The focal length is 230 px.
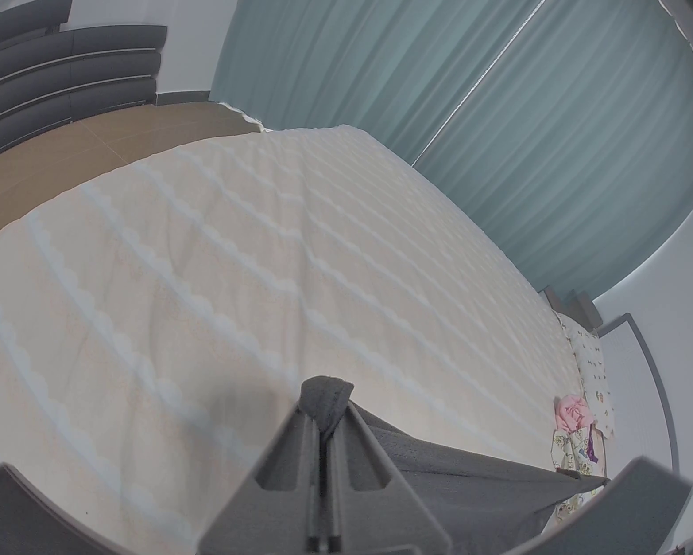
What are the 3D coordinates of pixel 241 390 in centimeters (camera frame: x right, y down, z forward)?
(-8.6, 9.4, 16.6)

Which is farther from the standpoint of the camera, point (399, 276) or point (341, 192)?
point (341, 192)

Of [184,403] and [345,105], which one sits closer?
[184,403]

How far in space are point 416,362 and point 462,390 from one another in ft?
0.341

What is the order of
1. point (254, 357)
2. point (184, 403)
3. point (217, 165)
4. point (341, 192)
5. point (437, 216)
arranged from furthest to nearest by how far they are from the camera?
point (437, 216), point (341, 192), point (217, 165), point (254, 357), point (184, 403)

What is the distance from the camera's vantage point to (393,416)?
0.742ft

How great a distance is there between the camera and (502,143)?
3.497 ft

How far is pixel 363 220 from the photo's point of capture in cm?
43.9

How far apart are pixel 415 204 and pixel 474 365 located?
0.487 meters

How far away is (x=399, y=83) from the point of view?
42.31 inches

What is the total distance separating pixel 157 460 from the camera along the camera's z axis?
0.328 feet

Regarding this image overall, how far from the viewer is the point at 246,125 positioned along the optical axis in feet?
4.905

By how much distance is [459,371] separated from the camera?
33.1 cm

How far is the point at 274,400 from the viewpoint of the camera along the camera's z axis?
0.576 ft

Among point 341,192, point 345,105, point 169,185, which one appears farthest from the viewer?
point 345,105

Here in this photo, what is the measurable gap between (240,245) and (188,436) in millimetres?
205

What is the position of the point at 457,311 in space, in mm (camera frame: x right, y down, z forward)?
(218, 66, 429)

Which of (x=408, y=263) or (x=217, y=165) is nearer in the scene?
(x=217, y=165)

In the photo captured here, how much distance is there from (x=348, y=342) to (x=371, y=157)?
72.5 centimetres

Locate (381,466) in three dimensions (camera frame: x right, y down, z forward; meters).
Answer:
(0.011, 0.052, 0.052)

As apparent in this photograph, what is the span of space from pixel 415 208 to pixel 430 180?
32.91 inches

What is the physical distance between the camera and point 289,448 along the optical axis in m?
0.058

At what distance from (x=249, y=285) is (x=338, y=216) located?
0.225m
